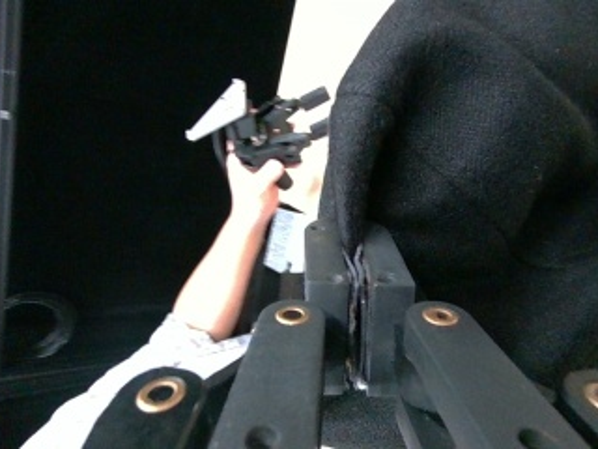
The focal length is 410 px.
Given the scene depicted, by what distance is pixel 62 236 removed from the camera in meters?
1.238

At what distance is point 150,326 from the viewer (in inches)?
59.44

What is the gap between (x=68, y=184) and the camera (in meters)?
1.184

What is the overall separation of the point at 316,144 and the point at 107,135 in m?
0.821

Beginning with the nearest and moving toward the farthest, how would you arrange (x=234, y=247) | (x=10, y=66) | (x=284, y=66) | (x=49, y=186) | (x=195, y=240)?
1. (x=234, y=247)
2. (x=284, y=66)
3. (x=10, y=66)
4. (x=49, y=186)
5. (x=195, y=240)

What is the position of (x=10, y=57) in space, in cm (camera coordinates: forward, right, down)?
(96.5, -68.0, -39.5)

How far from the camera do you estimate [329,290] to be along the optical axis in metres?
0.081

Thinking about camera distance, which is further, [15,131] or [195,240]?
[195,240]

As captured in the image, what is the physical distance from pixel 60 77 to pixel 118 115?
164 mm

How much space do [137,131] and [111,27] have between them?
28.3 centimetres

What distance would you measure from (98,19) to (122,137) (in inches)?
12.25

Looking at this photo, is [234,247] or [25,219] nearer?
[234,247]

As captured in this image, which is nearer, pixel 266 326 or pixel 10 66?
pixel 266 326

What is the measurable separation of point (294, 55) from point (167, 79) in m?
0.660

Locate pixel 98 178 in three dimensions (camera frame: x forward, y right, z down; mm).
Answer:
(1218, -597, -136)

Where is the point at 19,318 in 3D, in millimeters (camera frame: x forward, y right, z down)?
(1274, -868, 294)

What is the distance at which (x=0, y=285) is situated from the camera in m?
1.141

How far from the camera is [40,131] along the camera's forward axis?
109.7 cm

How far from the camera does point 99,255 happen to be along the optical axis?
1319mm

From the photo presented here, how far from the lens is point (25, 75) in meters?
1.032

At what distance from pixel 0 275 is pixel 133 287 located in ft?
1.278

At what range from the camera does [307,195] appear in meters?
0.632

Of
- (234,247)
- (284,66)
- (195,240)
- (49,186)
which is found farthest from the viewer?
(195,240)
